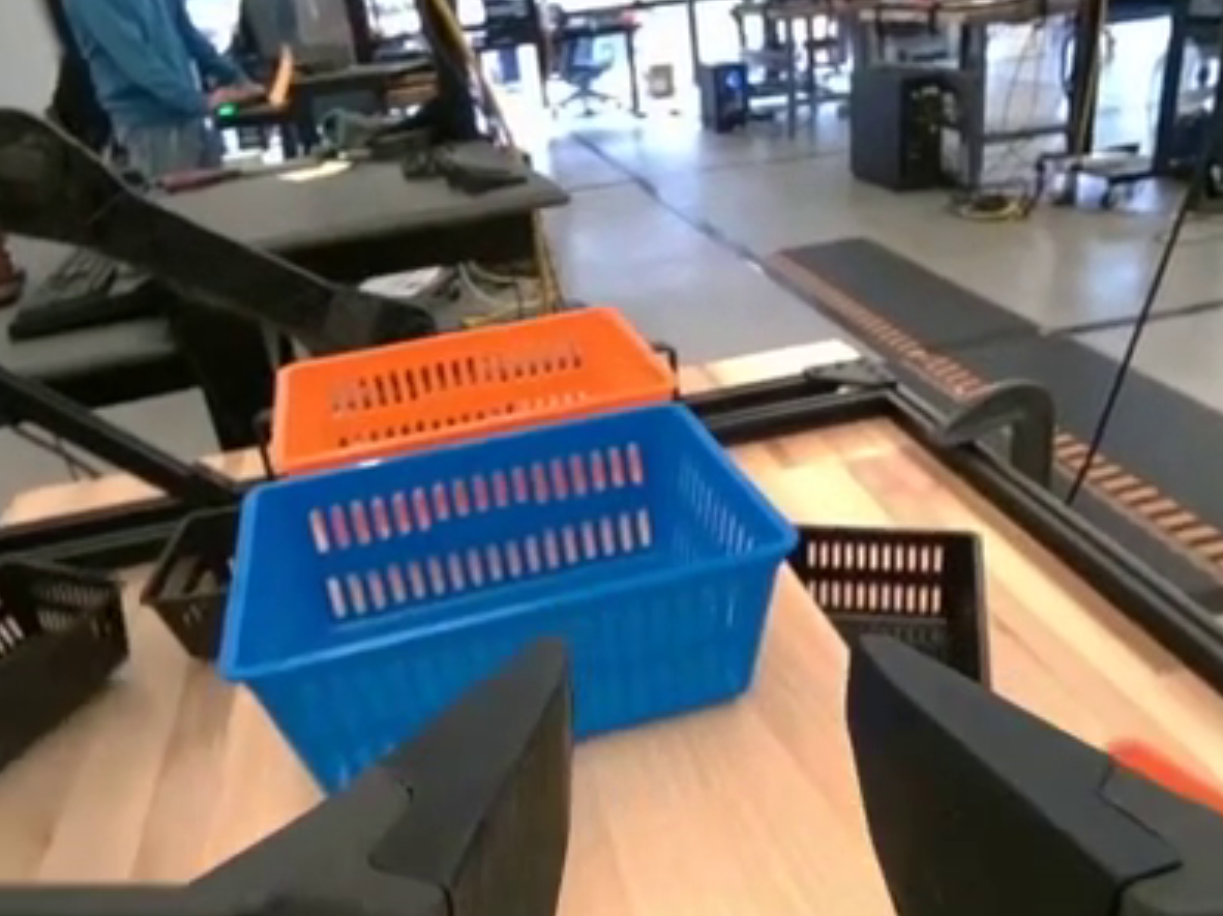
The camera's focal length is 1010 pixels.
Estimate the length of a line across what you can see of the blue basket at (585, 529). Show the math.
Real size ≈ 15.3 cm
Opposite edges: (221, 652), (793, 533)
Apparent size = √((793 − 221)² + (652 − 533)²) = 584 px
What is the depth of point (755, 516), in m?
0.295
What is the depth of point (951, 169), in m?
4.985
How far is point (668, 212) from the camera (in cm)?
502.9
